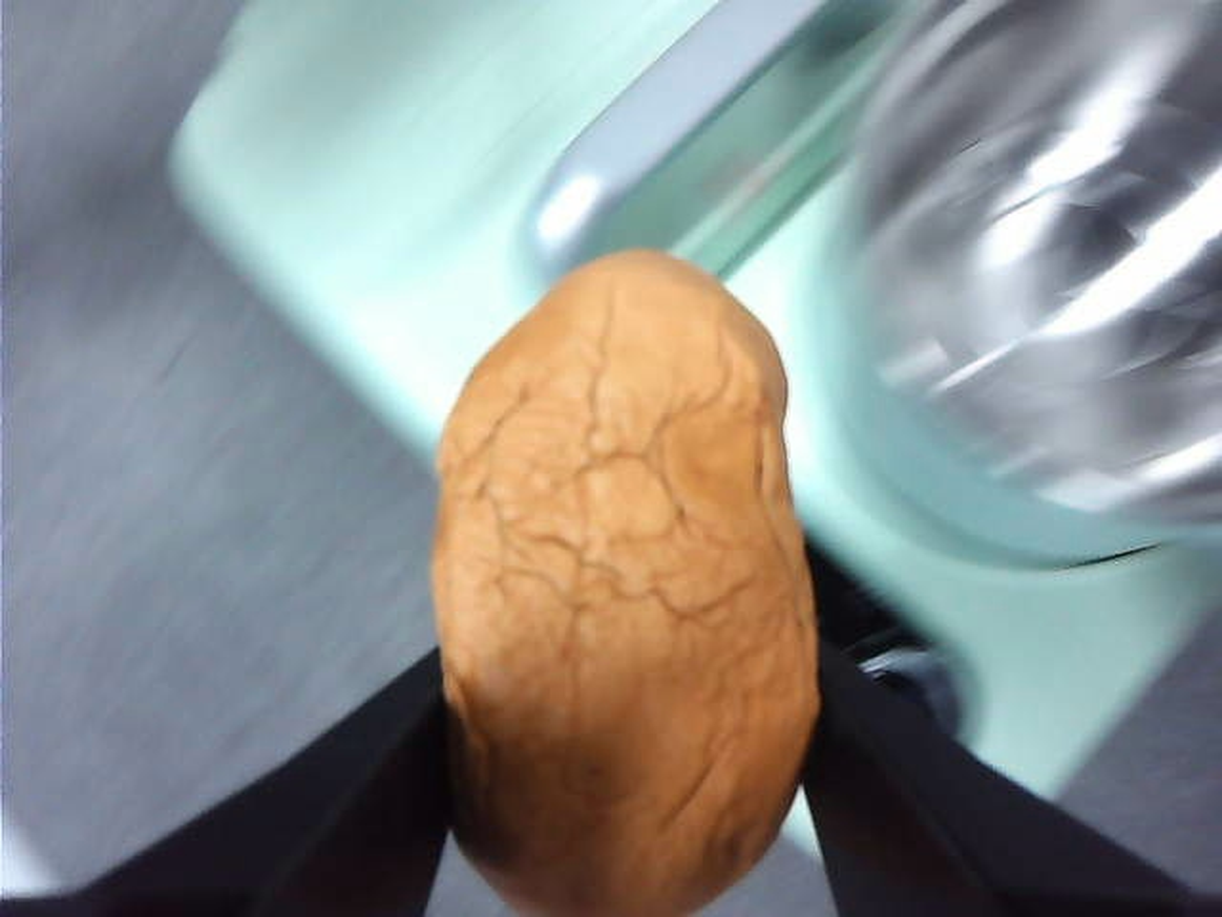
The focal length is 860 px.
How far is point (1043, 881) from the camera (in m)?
0.07
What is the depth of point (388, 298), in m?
0.27
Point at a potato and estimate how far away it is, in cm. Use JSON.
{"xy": [621, 575], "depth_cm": 9.7}
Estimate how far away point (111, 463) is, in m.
0.35
